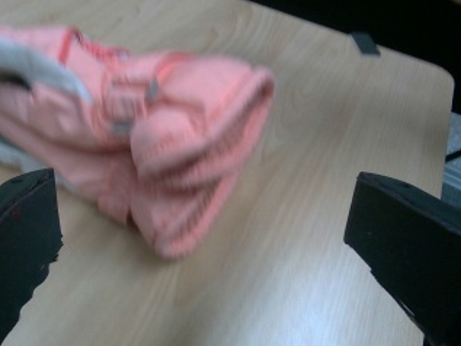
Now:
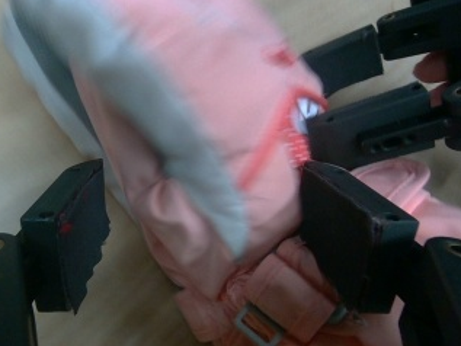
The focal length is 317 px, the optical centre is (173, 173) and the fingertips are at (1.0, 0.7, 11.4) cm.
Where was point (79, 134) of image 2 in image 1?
[1, 153]
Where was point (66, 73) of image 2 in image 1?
out of view
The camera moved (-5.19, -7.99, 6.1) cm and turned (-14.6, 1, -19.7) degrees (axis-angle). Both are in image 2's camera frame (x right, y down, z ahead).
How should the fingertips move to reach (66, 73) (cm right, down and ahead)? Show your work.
Match in image 1: out of view, so can't triangulate
Depth ≈ 10.1 cm
Right of the camera = (x - centre x) × depth / focal length = (66 - 173) × 10.1 / 317 = -3.4 cm
Down from the camera = (y - centre y) × depth / focal length = (73 - 173) × 10.1 / 317 = -3.2 cm
Offset = (right, down, depth) - fingertips = (-3.4, -3.2, 10.1) - (1.0, 0.7, 11.4) = (-4.4, -3.9, -1.3) cm
Between the fingers? no
